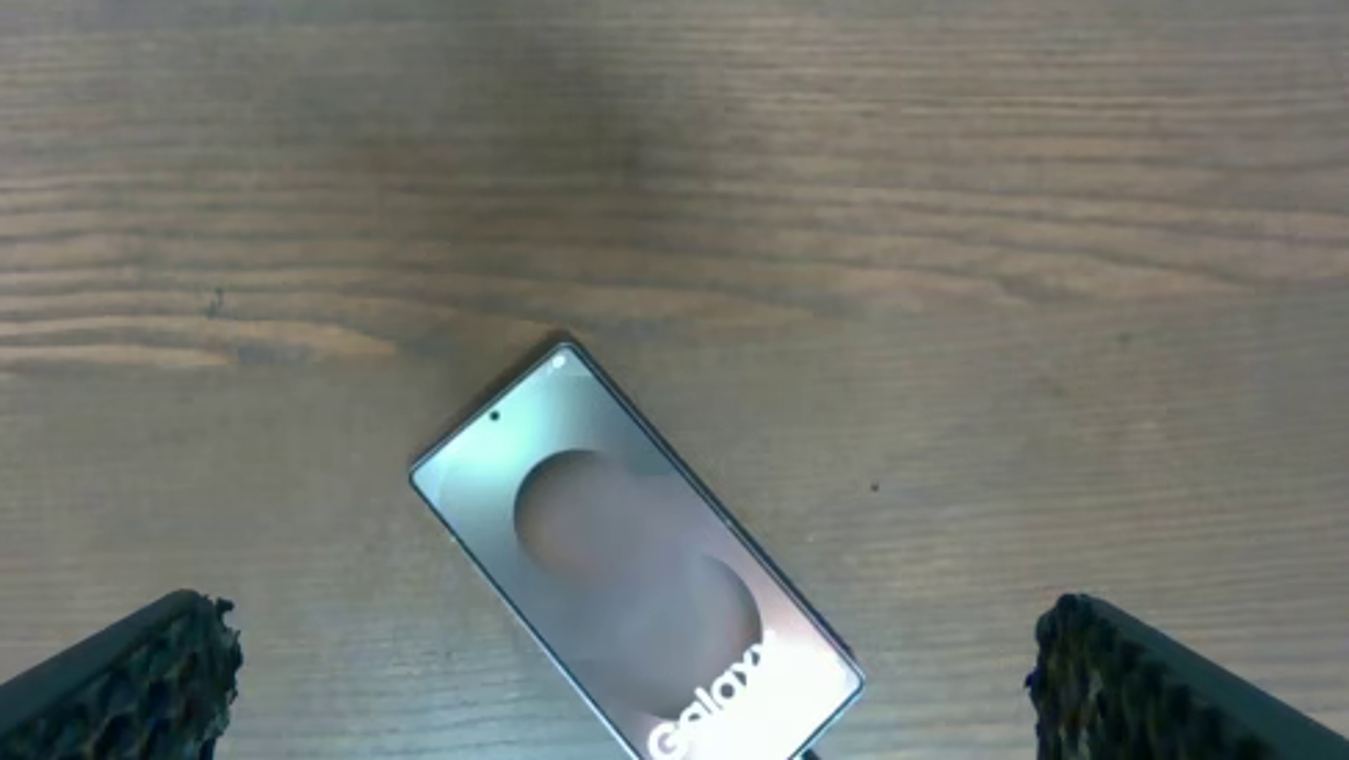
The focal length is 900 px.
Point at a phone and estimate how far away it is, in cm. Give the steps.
Position in the image: (711, 672)
Opposite edges: (551, 657), (722, 509)
Size in pixels = √((722 - 551)² + (657 - 509)²) = 226 px
True size ≈ 7.8 cm
Distance from the camera = focal length × true size / size in pixels = 900 × 7.8 / 226 = 31.1 cm
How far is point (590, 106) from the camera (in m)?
0.369
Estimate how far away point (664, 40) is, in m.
0.379
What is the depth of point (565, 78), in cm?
37.1
